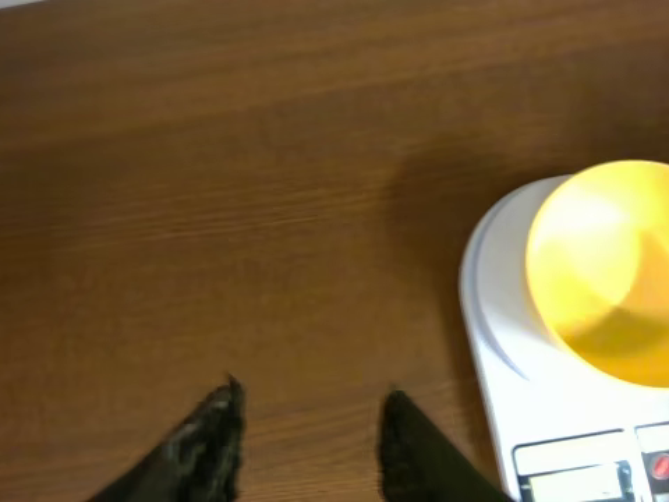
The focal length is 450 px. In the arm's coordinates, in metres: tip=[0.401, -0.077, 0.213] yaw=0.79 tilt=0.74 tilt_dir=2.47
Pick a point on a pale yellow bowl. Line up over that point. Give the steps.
Pale yellow bowl: pixel (644, 253)
Spot straight below the gripper: (346, 392)
Gap right in the picture ≈ 0.181 m
Gap up in the picture ≈ 0.083 m
Picture right, in the arm's axes = (cos(yaw), sin(yaw)) = (cos(0.79), sin(0.79)) = (0.704, 0.710)
Picture up, in the arm's axes = (-sin(yaw), cos(yaw)) = (-0.710, 0.704)
Move = gap right · picture right + gap up · picture up = 0.181 · (0.704, 0.710) + 0.083 · (-0.710, 0.704) = (0.068, 0.187) m
Goal = tip + move = (0.401, -0.077) + (0.068, 0.187) = (0.469, 0.110) m
Length of the move = √(0.068² + 0.187²) = 0.199 m
Lined up to begin with (within 0.02 m)? 0.199 ≥ 0.02, so no
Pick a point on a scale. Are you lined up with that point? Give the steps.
Scale: pixel (606, 439)
Spot straight below the gripper: (346, 392)
Gap right in the picture ≈ 0.155 m
Gap up in the picture ≈ -0.026 m
Picture right, in the arm's axes = (cos(yaw), sin(yaw)) = (cos(0.79), sin(0.79)) = (0.704, 0.710)
Picture up, in the arm's axes = (-sin(yaw), cos(yaw)) = (-0.710, 0.704)
Move = gap right · picture right + gap up · picture up = 0.155 · (0.704, 0.710) + (-0.026) · (-0.710, 0.704) = (0.128, 0.092) m
Goal = tip + move = (0.401, -0.077) + (0.128, 0.092) = (0.529, 0.015) m
Length of the move = √(0.128² + 0.092²) = 0.158 m
Lined up (within 0.02 m)? 0.158 ≥ 0.02, so no
